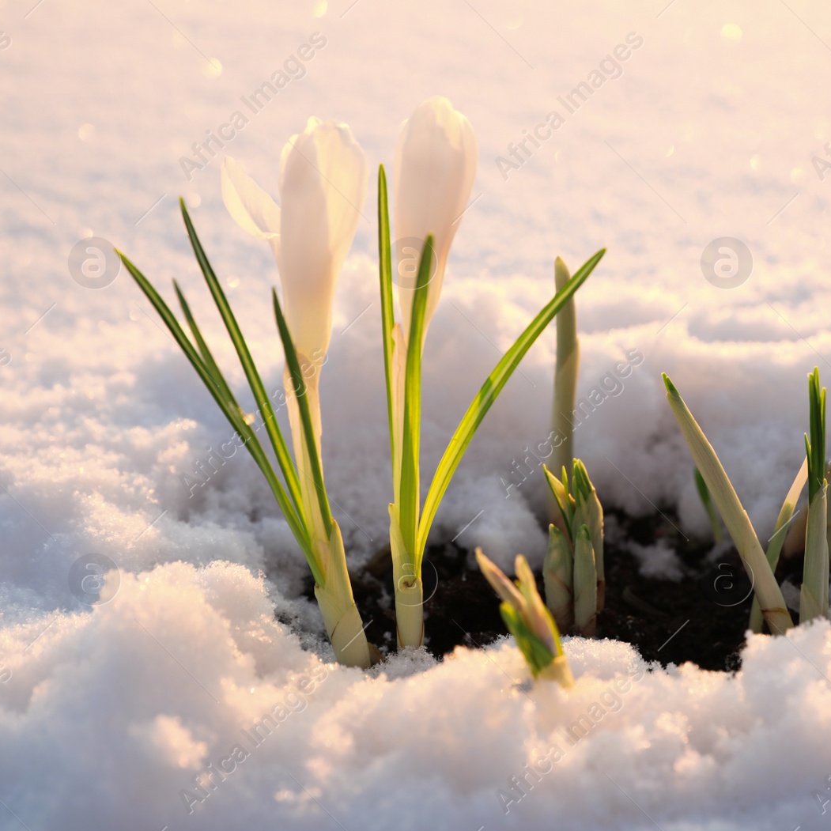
Report the depth value at the white crocus flower located at (310, 315). 23.0 centimeters.
From this vantage point, how far off is the narrow green leaf located at (414, 409)? 24.0 centimeters.
Between the green leaf blade located at (490, 396) and the young sprout located at (563, 387), what's closest to the camera? The green leaf blade.
How far away from the viewer does the surface at (366, 526) sit? 30.2 centimeters.
How far does the surface at (137, 398) lie from the point of view of this shot? 33.2 centimeters.
What's the range from the camera to the surface at (187, 714)? 22.2 centimeters.
What is the depth value of the surface at (380, 589)? 28.6 centimeters.
